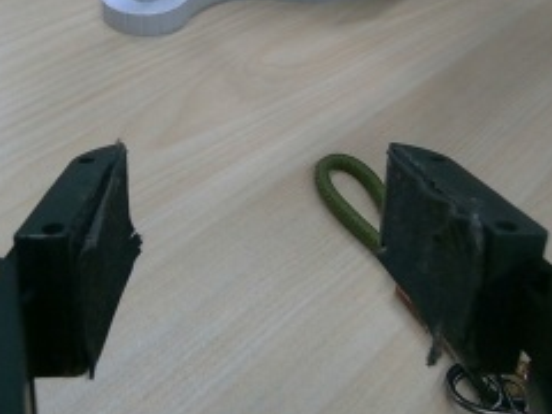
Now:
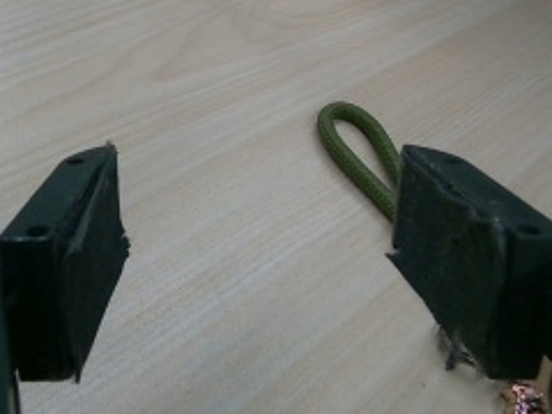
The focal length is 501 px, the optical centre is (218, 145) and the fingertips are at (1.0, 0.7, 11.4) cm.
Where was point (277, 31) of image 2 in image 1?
[270, 84]
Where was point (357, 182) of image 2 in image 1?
[356, 234]
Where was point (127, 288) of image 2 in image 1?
[144, 361]
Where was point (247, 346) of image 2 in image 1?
[262, 409]
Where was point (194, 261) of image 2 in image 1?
[206, 327]
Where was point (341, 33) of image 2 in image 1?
[332, 80]
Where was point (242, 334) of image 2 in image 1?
[256, 398]
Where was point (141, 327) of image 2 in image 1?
[160, 400]
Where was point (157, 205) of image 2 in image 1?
[167, 275]
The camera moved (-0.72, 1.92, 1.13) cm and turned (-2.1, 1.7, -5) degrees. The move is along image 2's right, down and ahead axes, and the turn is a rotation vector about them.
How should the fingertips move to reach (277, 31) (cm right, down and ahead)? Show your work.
In image 1: (270, 84)
Lens distortion: small
With the camera's turn undone = (270, 84) rotated by (2.1, -1.7, 5) degrees = (261, 70)
Shift in y = 70 − 31 = 39 px
Pixels from centre = 70 − 145 = -75 px
Depth = (focal length × move down − pixels from centre × move ahead) / shift = (501 × 1.92 − (-75) × 1.13) / 39 = (961.92 − (-84.75)) / 39 = 1046.67 / 39 = 26.8 cm
Right of the camera = (x − centre x) × depth / focal length = (277 − 218) × 26.8 / 501 = 3.2 cm
Down from the camera = (y − centre y) × depth / focal length = (31 − 145) × 26.8 / 501 = -6.1 cm
From the fingertips = (right, down, depth) − fingertips = (3.2, -6.1, 26.8) − (1.0, 0.7, 11.4) = (2.2, -6.8, 15.4) cm
Would the fingertips close on that exact spot? no
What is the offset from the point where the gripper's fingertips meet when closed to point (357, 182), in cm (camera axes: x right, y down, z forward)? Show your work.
In image 1: (356, 234)
Lens distortion: small
With the camera's turn undone = (356, 234) rotated by (2.1, -1.7, 5) degrees = (332, 225)
Shift in y = 225 − 182 = 43 px
Pixels from centre = 225 − 145 = 80 px
Depth = (focal length × move down − pixels from centre × move ahead) / shift = (501 × 1.92 − 80 × 1.13) / 43 = (961.92 − 90.4) / 43 = 871.52 / 43 = 20.3 cm
Right of the camera = (x − centre x) × depth / focal length = (357 − 218) × 20.3 / 501 = 5.6 cm
Down from the camera = (y − centre y) × depth / focal length = (182 − 145) × 20.3 / 501 = 1.5 cm
From the fingertips = (right, down, depth) − fingertips = (5.6, 1.5, 20.3) − (1.0, 0.7, 11.4) = (4.6, 0.8, 8.9) cm
Would the fingertips close on that exact spot? no
